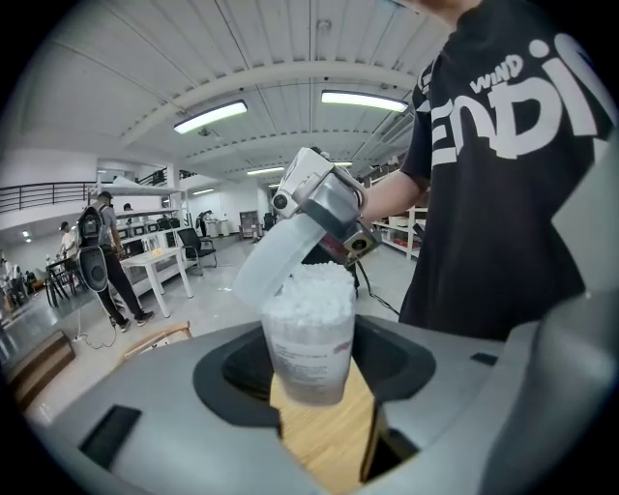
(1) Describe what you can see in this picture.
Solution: A translucent cup heaped with white material sits in front of the gripper, while a person in a black T-shirt holds a device beside it in a large, bright indoor space with tables, shelves and other people in the background.
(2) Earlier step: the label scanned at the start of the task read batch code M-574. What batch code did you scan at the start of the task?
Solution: Batch code M-574.
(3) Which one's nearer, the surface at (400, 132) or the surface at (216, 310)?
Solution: Pretty sure it's the surface at (216, 310).
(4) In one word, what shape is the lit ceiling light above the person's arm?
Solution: Rectangular
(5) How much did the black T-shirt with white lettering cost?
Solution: Can't tell from the photo.
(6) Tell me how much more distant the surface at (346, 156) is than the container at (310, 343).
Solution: About 4.45 m.
